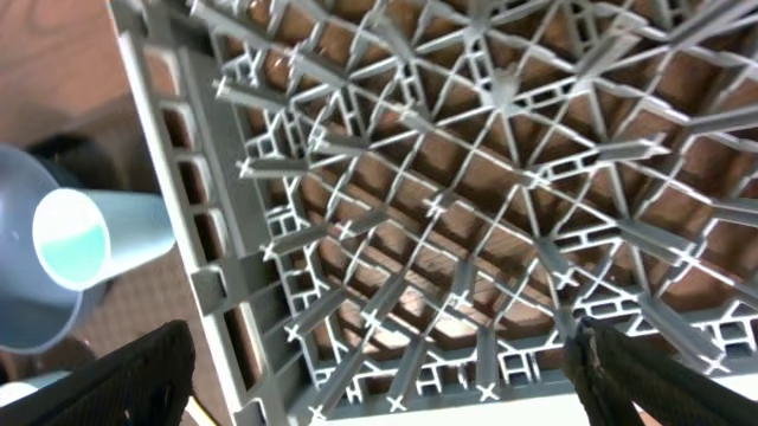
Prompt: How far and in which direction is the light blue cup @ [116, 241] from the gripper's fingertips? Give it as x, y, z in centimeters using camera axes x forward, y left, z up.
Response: (19.4, 19.6, 1.2)

